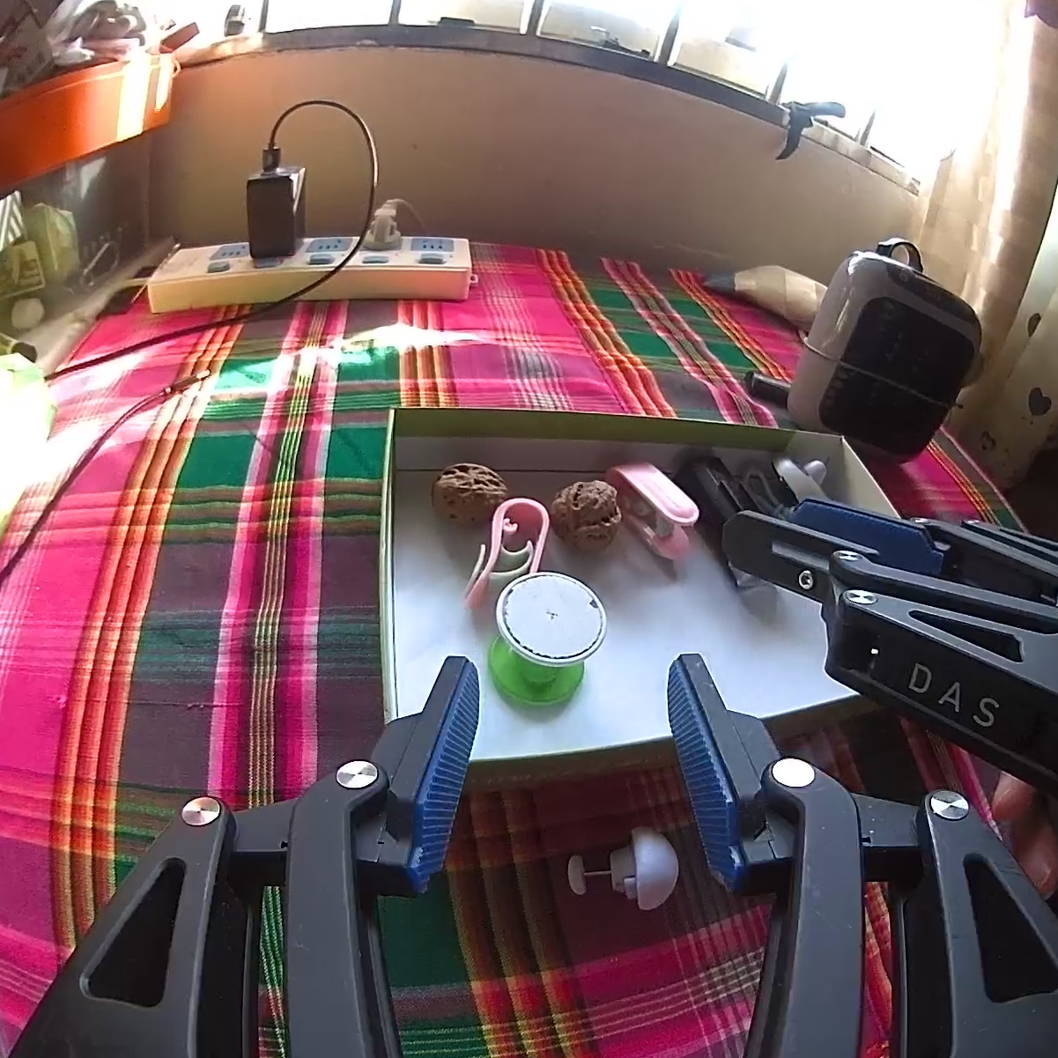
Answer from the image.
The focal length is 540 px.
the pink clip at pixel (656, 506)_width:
2.8 cm
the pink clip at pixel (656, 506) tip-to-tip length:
4.7 cm
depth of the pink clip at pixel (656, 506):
22.0 cm
